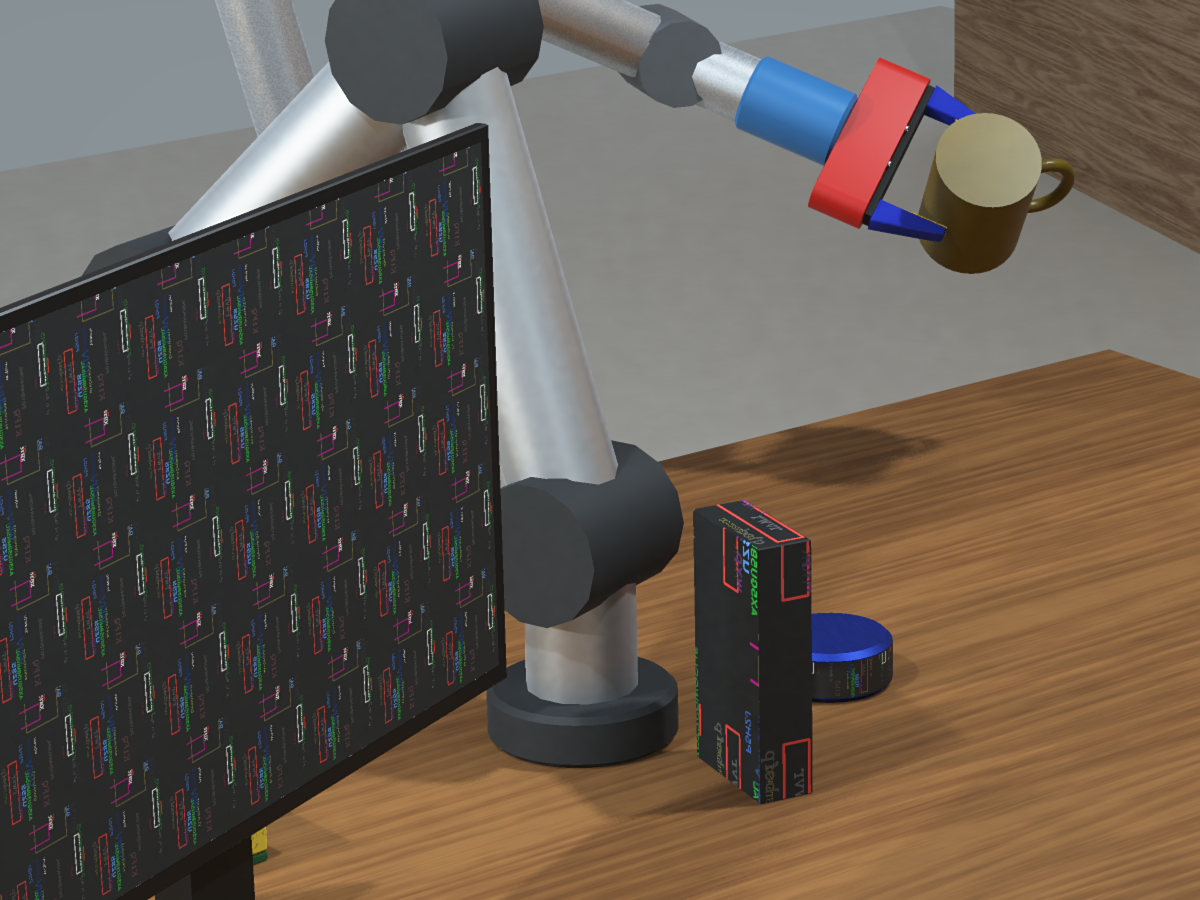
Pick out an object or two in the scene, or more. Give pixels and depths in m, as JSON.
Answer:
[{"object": "can", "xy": [849, 657], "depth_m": 2.483}]

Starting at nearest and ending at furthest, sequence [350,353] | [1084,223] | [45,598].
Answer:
[45,598]
[350,353]
[1084,223]

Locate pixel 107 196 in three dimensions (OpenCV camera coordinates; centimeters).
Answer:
(-93.9, -48.4, 713.3)

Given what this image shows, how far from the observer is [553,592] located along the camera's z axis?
236.9 cm

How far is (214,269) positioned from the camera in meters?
1.91

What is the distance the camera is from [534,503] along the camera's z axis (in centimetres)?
235.8

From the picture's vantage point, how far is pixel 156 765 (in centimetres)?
192.5

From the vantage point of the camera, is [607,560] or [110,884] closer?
[110,884]

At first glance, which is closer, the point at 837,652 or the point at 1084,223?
the point at 837,652

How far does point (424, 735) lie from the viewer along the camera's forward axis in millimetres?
2457

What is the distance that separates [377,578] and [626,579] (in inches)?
13.35

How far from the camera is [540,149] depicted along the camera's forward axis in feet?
24.31

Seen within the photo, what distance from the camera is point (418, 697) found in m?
2.13

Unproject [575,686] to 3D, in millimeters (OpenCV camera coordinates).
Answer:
(-16, 152, 2406)

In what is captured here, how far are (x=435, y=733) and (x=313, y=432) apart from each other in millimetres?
498

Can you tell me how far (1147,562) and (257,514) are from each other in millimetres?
963

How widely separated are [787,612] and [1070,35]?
15.707 ft

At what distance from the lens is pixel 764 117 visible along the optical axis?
284.6cm
